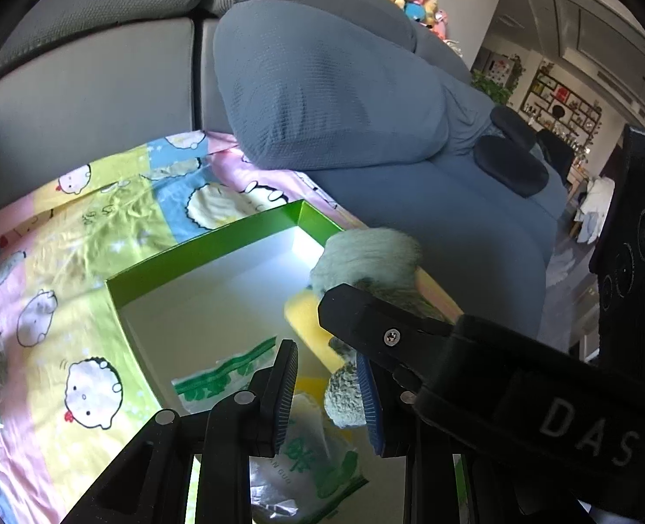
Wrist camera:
closer to viewer the point at (x=271, y=128) vs the point at (x=366, y=344) = point at (x=366, y=344)
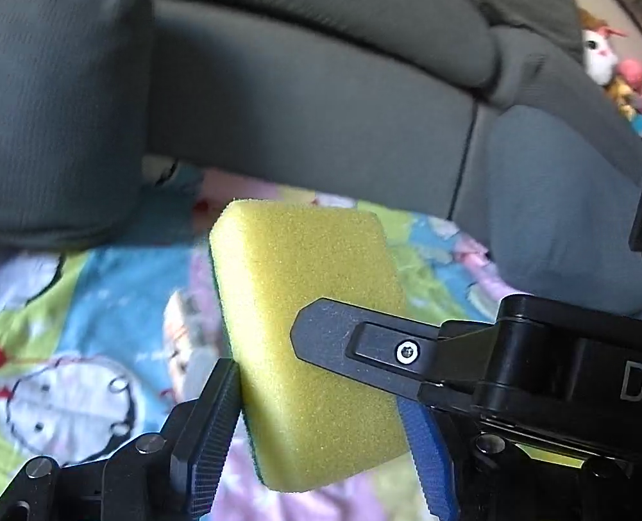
closer to viewer the point at (x=481, y=237) vs the point at (x=156, y=90) = point at (x=156, y=90)
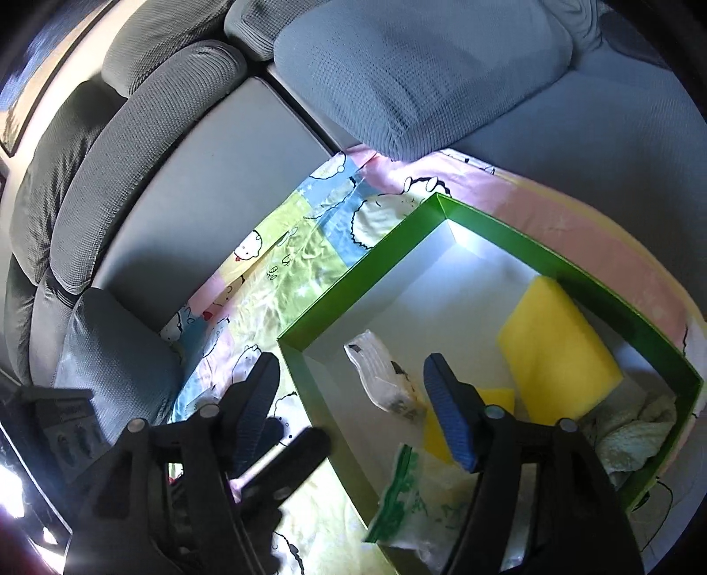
closer to viewer the point at (x=523, y=157) vs the point at (x=573, y=372) = point at (x=573, y=372)
